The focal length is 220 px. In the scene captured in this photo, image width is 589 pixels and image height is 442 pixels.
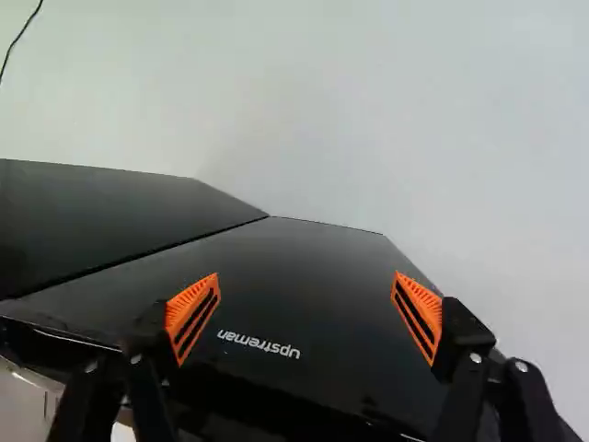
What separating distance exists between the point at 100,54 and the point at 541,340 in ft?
7.292

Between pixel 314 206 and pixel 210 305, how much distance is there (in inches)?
29.56

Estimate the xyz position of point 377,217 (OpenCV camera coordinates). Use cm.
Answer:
(29.2, -4.9, 86.3)

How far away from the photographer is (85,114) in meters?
1.039

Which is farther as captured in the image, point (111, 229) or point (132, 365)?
point (111, 229)

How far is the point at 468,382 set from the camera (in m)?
0.092

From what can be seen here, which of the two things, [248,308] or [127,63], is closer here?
[248,308]

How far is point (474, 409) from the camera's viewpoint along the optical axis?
3.26 inches

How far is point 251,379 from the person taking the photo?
0.149 meters

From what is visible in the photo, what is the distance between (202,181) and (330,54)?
0.720 metres

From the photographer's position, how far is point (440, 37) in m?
0.746

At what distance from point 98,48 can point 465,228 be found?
1.774 meters

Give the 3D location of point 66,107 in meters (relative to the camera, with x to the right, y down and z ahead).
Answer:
(-1.183, -0.616, 1.053)

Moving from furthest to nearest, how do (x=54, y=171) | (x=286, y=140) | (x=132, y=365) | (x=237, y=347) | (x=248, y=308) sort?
(x=286, y=140)
(x=54, y=171)
(x=248, y=308)
(x=237, y=347)
(x=132, y=365)

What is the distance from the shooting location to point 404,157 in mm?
818

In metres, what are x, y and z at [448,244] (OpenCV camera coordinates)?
(0.549, 0.053, 0.827)

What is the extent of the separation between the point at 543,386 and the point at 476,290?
0.936 m

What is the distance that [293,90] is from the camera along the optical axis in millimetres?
855

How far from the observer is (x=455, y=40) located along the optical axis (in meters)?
0.740

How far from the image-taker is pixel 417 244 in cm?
84.6

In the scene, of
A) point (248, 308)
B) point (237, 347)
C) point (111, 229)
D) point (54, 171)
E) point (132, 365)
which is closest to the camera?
point (132, 365)

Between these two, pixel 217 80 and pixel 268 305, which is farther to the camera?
pixel 217 80

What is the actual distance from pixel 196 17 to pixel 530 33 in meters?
1.238
